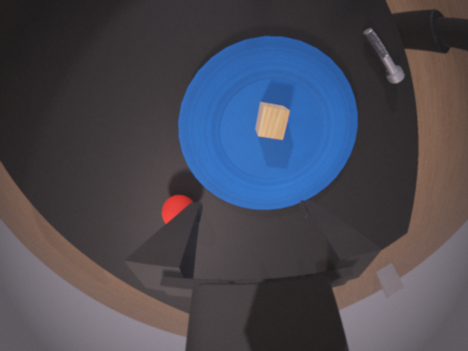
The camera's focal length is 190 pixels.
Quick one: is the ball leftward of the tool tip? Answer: yes
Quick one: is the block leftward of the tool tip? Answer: no
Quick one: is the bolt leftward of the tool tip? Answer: no
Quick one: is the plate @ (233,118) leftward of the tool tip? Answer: yes
